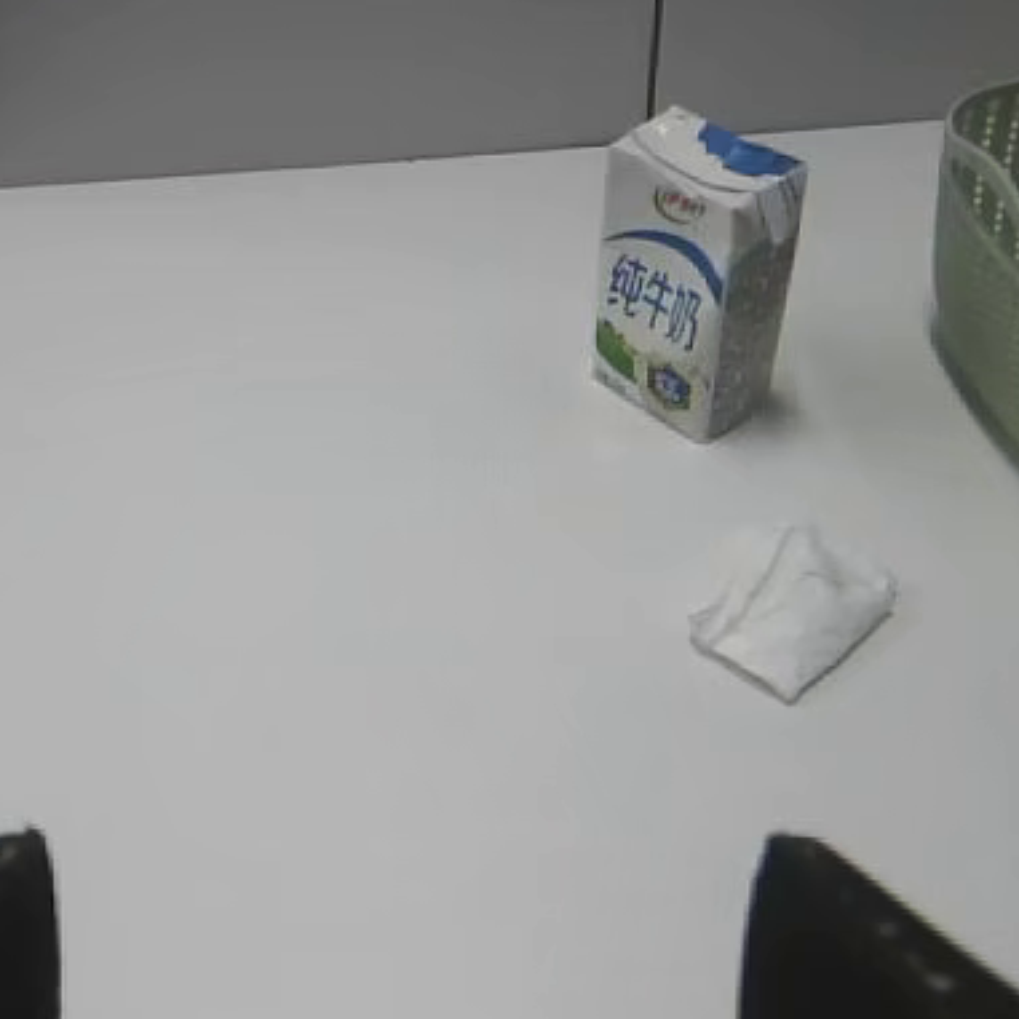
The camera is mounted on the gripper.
object width the flatter wad	5 cm
